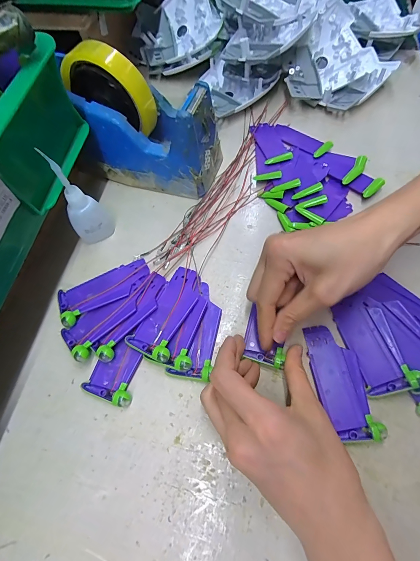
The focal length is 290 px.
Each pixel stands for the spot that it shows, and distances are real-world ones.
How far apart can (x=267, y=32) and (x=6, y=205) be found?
1.276 ft

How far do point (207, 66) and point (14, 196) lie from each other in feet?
1.065

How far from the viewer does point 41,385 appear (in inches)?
10.04

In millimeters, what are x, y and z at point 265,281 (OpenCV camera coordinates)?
(42, 1, 220)

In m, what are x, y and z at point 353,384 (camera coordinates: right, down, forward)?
(0.116, 0.084, 0.237)

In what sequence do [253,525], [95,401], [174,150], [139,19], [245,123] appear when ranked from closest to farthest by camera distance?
[253,525], [95,401], [174,150], [245,123], [139,19]

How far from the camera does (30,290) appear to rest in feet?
1.020

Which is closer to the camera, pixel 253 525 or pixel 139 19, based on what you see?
pixel 253 525

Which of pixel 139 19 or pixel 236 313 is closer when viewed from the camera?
pixel 236 313

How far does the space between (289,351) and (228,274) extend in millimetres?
93

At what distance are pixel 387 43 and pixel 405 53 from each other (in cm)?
3.5

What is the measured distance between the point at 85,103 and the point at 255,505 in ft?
1.221

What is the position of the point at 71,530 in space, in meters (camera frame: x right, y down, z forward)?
(-0.099, 0.179, 0.210)

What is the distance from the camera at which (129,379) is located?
248 mm

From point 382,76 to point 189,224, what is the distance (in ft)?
1.025

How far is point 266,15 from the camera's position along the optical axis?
1.203 feet

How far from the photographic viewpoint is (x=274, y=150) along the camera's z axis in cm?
34.9

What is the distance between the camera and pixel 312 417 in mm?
198

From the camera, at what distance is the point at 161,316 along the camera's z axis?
0.873 ft

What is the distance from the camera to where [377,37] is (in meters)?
0.393

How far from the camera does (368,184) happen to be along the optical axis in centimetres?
32.4

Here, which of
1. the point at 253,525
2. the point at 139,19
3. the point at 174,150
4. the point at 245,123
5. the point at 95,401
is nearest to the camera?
the point at 253,525

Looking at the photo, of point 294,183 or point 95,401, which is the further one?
point 294,183
